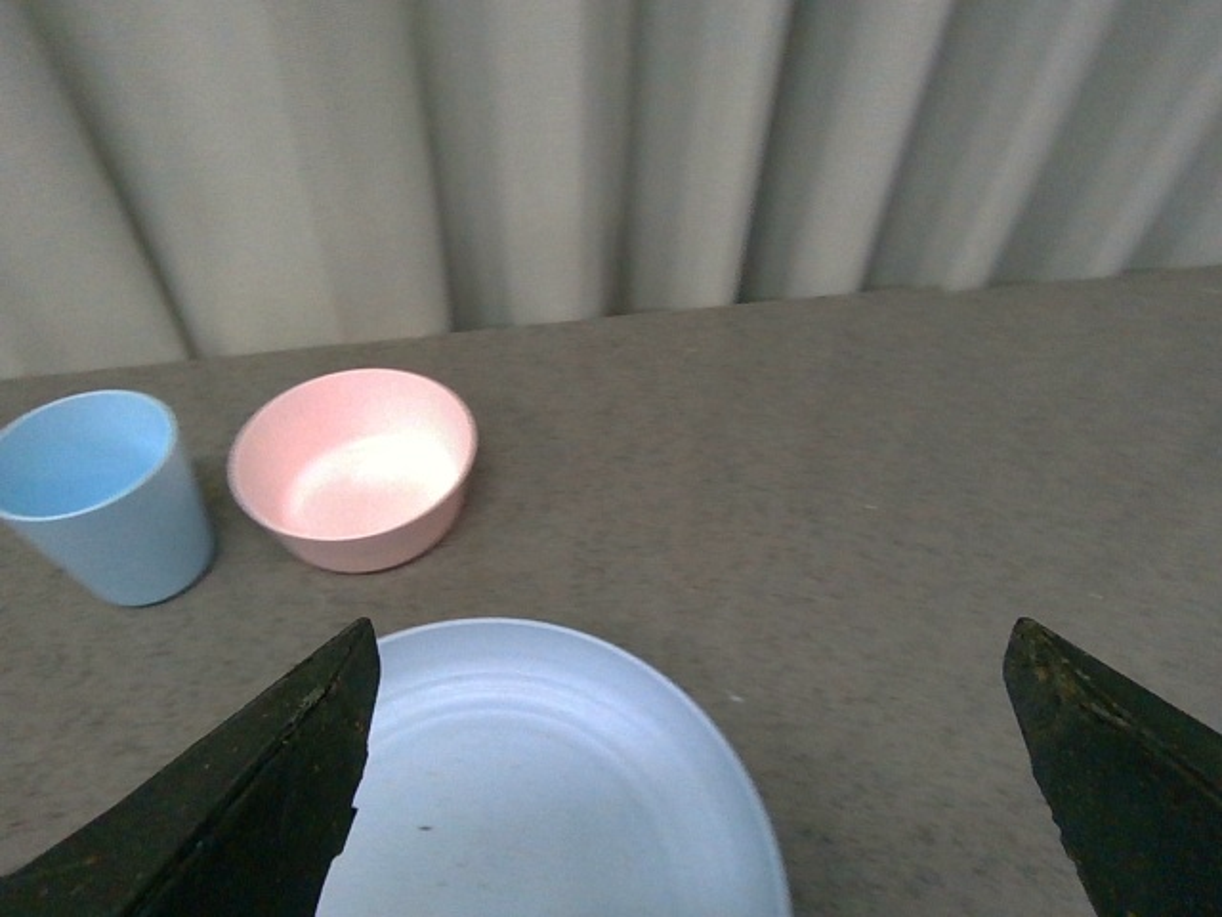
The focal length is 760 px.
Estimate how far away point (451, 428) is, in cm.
41.8
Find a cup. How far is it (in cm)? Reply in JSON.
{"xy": [111, 539], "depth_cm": 32.4}
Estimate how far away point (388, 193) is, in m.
0.448
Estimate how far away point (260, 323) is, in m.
0.497
